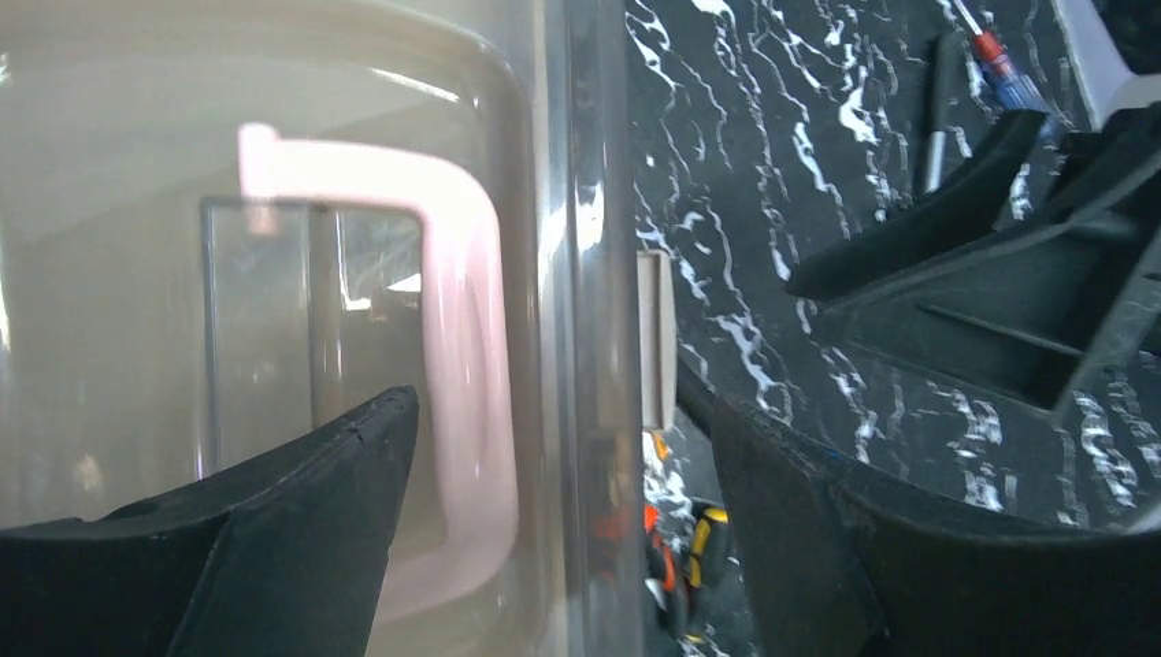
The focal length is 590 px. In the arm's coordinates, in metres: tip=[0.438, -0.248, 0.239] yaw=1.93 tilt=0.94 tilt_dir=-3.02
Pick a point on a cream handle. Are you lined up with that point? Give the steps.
Cream handle: at (466, 344)
Going straight down, the gripper lands at: (456, 373)
Error right in the picture ≈ -0.023 m
Error up in the picture ≈ 0.015 m
Picture right, in the arm's axes = (cos(yaw), sin(yaw)) = (cos(1.93), sin(1.93)) = (-0.352, 0.936)
Picture up, in the arm's axes = (-sin(yaw), cos(yaw)) = (-0.936, -0.352)
Move = error right × picture right + error up × picture up = -0.023 × (-0.352, 0.936) + 0.015 × (-0.936, -0.352) = (-0.006, -0.027) m
Target = tip + move = (0.438, -0.248) + (-0.006, -0.027) = (0.432, -0.275) m
Distance to move = √((-0.006)² + (-0.027)²) = 0.028 m
Lined up (within 0.02 m)? 0.028 ≥ 0.02, so no
